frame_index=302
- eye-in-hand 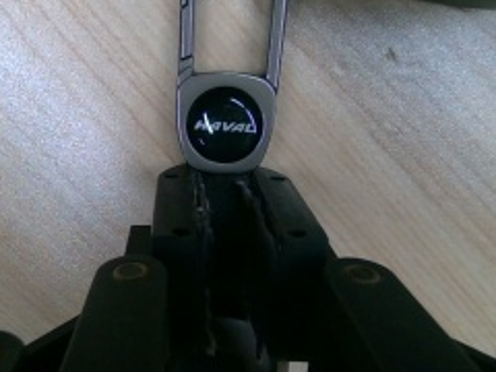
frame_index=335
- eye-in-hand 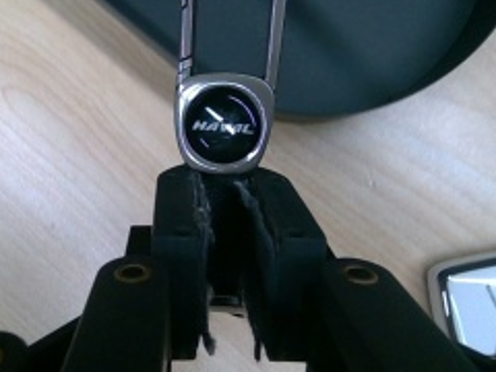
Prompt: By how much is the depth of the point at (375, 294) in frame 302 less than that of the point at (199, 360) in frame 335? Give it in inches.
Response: 5.2 inches

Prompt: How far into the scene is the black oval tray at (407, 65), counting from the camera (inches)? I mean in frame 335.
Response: around 8.0 inches

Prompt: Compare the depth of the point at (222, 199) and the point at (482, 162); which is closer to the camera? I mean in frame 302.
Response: the point at (222, 199)

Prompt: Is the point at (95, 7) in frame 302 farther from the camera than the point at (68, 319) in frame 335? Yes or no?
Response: no

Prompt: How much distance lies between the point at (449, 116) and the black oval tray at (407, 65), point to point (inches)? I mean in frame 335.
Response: around 1.1 inches

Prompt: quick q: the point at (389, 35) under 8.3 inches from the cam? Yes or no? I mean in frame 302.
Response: yes

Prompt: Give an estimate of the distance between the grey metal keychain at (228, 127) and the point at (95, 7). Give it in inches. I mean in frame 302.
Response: around 1.6 inches

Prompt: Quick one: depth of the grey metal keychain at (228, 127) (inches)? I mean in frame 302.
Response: around 3.2 inches

